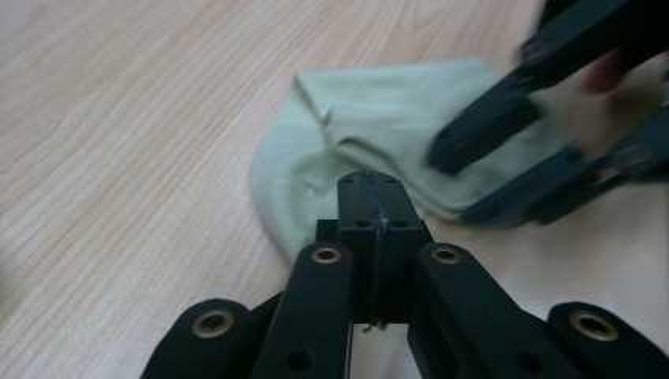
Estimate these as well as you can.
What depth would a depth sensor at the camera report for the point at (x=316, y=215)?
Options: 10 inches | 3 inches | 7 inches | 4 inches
4 inches
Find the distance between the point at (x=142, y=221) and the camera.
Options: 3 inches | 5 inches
5 inches
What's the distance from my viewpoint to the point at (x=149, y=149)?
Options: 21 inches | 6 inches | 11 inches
6 inches
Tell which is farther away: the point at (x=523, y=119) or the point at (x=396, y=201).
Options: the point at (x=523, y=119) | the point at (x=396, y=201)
the point at (x=523, y=119)
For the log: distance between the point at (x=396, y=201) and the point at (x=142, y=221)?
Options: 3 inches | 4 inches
4 inches
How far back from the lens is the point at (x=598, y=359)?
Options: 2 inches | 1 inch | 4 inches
2 inches
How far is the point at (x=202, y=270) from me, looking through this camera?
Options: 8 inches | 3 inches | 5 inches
5 inches
